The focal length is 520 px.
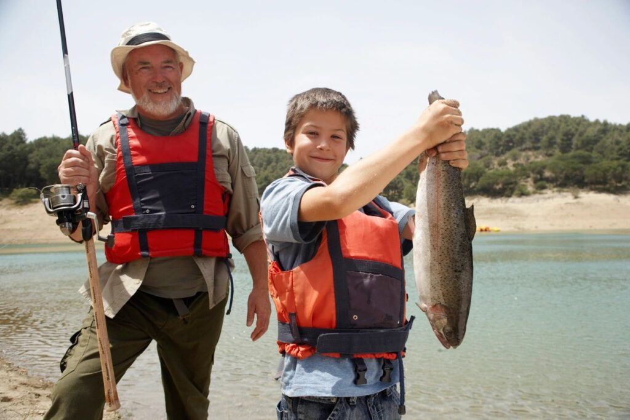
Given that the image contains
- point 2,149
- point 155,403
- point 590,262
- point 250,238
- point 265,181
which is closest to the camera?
point 250,238

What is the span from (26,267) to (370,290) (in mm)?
25912

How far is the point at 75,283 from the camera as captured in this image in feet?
57.9

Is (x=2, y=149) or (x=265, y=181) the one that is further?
(x=265, y=181)

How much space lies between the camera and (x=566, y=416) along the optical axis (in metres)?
6.31

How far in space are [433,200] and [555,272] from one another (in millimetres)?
17335

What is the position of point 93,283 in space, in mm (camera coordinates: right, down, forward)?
(-1438, 476, 3393)

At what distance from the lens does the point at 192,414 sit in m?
3.88

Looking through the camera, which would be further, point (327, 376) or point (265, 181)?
point (265, 181)

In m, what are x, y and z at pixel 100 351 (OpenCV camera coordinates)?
(-1.32, 0.87, 3.21)

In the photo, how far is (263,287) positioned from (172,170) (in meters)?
1.13

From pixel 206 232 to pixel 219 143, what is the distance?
0.74 m

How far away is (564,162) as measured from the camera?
6181 cm

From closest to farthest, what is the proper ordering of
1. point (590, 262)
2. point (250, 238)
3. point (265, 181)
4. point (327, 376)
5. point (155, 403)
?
point (327, 376), point (250, 238), point (155, 403), point (590, 262), point (265, 181)

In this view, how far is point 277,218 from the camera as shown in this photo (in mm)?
2391

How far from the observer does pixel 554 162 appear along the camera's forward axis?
2472 inches

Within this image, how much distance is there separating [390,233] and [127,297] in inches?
75.6

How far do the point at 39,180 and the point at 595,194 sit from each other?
5574cm

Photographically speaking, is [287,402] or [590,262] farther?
[590,262]

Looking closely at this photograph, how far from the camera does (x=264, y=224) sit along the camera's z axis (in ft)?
8.32

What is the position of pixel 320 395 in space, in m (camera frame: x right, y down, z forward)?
(0.03, 0.83, 2.34)

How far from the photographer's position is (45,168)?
137 ft

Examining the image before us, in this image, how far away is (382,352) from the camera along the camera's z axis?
2.54 meters
